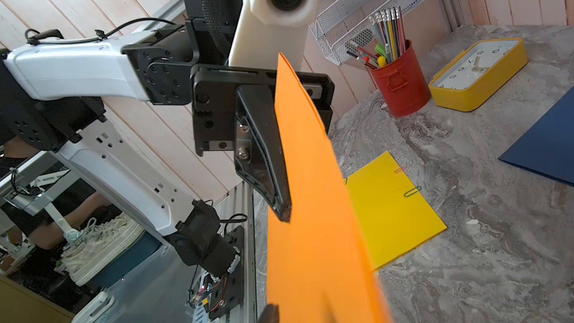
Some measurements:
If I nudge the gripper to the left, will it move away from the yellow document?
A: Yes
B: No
A
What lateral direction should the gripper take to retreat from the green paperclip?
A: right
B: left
B
